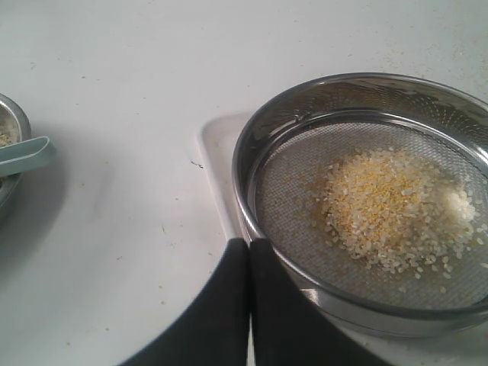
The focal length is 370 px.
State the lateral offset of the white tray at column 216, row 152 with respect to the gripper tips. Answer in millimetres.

I'd say 25 millimetres left.

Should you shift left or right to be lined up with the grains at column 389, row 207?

Easy: right.

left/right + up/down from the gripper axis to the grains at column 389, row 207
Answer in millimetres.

It's 105 millimetres right and 53 millimetres down in the gripper's frame.

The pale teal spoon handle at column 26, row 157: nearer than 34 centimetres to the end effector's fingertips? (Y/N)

Y.

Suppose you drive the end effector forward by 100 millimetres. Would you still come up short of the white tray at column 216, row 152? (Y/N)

Y.

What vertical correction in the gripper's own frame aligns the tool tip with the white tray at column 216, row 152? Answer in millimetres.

You'd move 34 millimetres down.

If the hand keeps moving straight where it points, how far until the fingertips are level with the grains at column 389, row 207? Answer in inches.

Still 5.8 inches.

